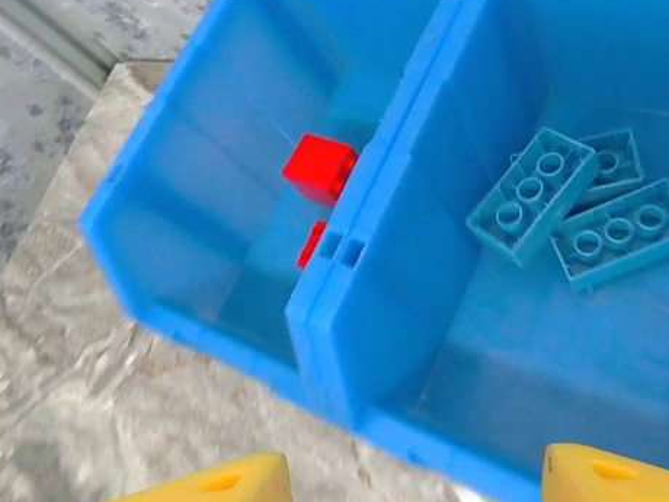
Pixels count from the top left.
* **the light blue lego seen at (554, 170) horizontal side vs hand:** Right
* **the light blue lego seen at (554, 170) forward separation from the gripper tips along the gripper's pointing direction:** 214 millimetres
